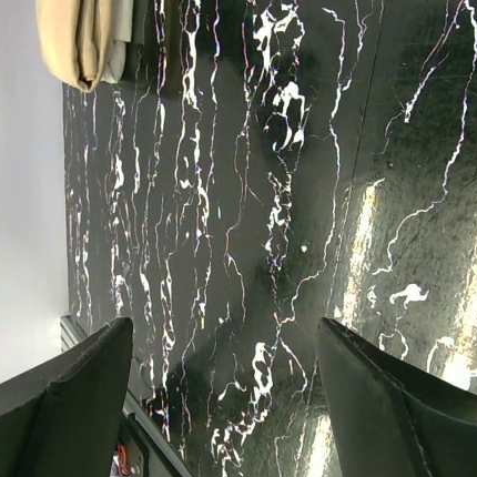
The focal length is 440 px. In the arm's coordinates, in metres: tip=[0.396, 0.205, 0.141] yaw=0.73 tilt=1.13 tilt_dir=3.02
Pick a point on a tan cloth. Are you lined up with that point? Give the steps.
Tan cloth: pixel (72, 27)
Where the gripper would land if it went straight down: (429, 289)
Gap right in the picture ≈ -0.356 m
Gap up in the picture ≈ 0.235 m
Picture right, in the arm's axes = (cos(yaw), sin(yaw)) = (cos(0.73), sin(0.73)) = (0.745, 0.667)
Picture up, in the arm's axes = (-sin(yaw), cos(yaw)) = (-0.667, 0.745)
Move = gap right · picture right + gap up · picture up = -0.356 · (0.745, 0.667) + 0.235 · (-0.667, 0.745) = (-0.422, -0.062) m
New position = tip + move = (0.396, 0.205) + (-0.422, -0.062) = (-0.026, 0.143) m
Length of the move = √((-0.422)² + (-0.062)²) = 0.427 m
Lined up (within 0.02 m)? 0.427 ≥ 0.02, so no
